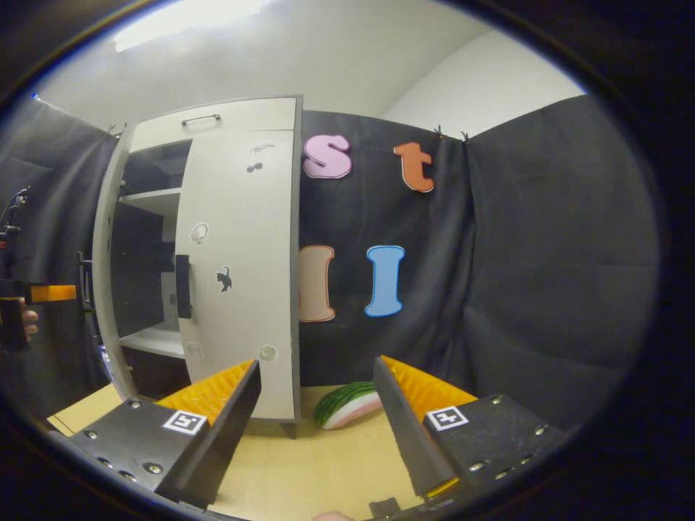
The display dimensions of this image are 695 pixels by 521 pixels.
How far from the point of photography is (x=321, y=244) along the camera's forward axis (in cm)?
83.8

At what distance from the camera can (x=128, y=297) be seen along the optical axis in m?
0.439

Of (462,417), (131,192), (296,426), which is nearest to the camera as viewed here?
(462,417)

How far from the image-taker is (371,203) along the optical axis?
0.884 meters

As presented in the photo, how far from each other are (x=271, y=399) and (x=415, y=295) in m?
0.721

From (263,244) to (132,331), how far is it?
1.789 ft

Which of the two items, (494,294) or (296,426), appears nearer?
(296,426)

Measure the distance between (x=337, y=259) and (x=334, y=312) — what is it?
0.234m

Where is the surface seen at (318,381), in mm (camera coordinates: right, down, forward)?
(-112, 605, 888)

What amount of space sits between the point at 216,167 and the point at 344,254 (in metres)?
0.563

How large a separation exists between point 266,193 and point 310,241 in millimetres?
387

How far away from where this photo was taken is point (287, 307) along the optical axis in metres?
0.458

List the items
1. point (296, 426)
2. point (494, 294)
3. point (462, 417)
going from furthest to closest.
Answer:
point (494, 294) → point (296, 426) → point (462, 417)

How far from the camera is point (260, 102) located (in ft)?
1.503

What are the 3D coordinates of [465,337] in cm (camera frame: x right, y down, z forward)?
(57.7, 40.4, 95.1)

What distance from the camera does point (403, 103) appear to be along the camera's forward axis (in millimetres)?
1679

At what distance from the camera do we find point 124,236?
0.418 metres

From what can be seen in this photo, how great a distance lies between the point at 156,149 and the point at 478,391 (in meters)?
1.558

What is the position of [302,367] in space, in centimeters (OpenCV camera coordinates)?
(-17.6, 51.1, 86.1)

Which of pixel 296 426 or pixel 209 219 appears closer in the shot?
pixel 209 219

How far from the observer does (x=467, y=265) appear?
0.974 meters

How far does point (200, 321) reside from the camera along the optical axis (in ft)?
1.339

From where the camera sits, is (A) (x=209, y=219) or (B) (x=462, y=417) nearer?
(B) (x=462, y=417)
